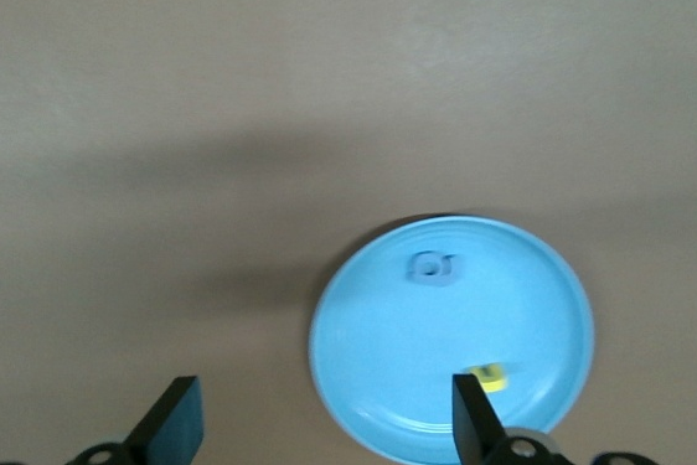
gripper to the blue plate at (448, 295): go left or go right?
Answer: right
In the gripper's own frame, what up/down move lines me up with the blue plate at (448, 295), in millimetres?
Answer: down 24
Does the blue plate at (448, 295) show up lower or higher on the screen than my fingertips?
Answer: higher
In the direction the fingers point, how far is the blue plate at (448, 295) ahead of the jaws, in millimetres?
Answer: 188
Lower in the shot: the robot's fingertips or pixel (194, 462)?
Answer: pixel (194, 462)
